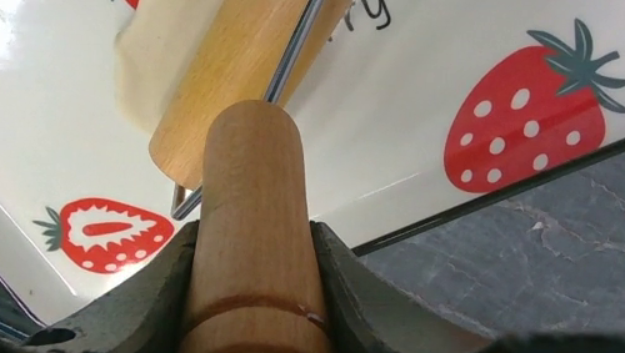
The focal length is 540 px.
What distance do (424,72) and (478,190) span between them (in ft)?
0.21

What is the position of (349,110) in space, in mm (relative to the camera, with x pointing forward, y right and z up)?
(247, 16, 30)

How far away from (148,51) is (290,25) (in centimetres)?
7.3

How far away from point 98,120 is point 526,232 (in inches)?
8.69

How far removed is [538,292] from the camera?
0.31 metres

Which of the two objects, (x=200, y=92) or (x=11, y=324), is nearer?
(x=200, y=92)

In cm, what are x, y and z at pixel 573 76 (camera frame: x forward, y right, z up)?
(24.6, 11.3, 4.4)

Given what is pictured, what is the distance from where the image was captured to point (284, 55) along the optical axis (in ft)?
0.61

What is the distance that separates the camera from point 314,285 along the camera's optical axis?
0.11 metres

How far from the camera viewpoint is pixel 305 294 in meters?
0.10

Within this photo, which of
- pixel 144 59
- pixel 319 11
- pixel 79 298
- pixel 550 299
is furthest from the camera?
pixel 550 299

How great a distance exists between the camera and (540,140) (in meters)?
0.26

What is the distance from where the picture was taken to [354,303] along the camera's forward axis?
0.09 m

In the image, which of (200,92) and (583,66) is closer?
(200,92)

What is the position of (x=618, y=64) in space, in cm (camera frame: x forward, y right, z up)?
(24.5, 13.2, 4.9)

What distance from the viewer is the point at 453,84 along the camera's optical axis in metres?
0.24

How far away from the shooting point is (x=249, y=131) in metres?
0.14

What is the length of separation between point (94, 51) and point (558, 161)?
216mm

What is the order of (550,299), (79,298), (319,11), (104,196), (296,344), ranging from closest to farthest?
(296,344), (319,11), (104,196), (79,298), (550,299)

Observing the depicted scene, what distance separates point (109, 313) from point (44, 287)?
0.738ft

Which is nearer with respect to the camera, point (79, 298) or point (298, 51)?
point (298, 51)

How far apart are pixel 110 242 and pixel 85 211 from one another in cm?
2.1

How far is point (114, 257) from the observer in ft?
0.90
